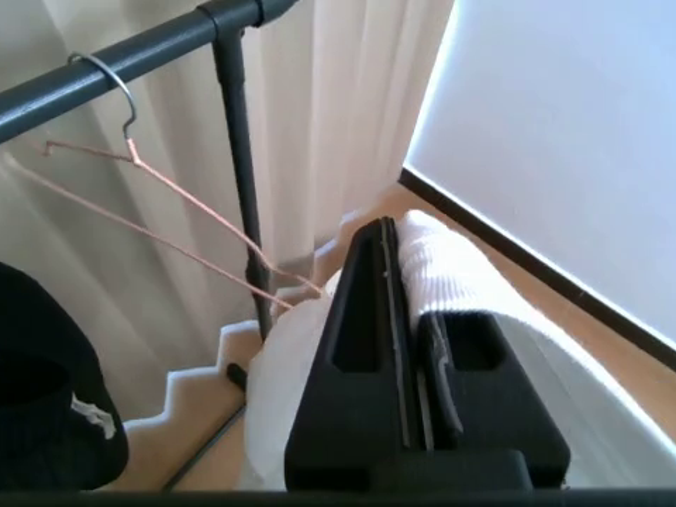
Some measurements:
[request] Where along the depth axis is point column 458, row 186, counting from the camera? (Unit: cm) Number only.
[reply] 168.2
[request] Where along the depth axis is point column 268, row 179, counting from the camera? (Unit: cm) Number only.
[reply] 108.9
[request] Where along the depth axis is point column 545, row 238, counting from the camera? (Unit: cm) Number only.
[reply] 155.6
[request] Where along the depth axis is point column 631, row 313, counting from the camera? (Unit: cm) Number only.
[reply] 150.3
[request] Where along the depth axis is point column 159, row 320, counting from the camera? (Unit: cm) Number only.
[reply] 108.8
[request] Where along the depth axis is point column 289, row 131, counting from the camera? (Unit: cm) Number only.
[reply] 100.7
